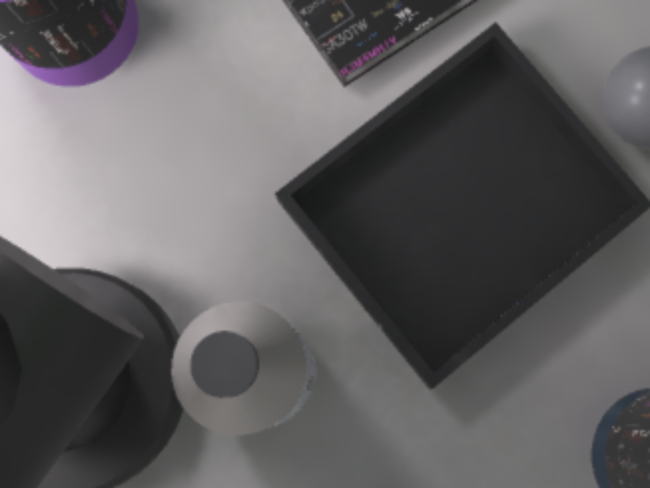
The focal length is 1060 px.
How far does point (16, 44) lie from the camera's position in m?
0.63

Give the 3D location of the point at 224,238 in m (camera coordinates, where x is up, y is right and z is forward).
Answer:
(0.004, -0.065, 0.699)

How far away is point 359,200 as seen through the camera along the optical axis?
697mm

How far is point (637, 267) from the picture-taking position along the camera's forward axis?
0.69 metres

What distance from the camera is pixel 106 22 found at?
2.149 ft

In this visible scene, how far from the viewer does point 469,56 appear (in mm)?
682

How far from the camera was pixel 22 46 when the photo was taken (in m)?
0.64

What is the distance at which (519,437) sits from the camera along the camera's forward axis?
67.5 centimetres

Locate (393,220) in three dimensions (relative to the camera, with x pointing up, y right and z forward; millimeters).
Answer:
(16, 46, 694)

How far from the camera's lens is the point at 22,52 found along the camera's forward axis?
2.129 ft

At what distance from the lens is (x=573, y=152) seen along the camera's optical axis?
69.6 cm
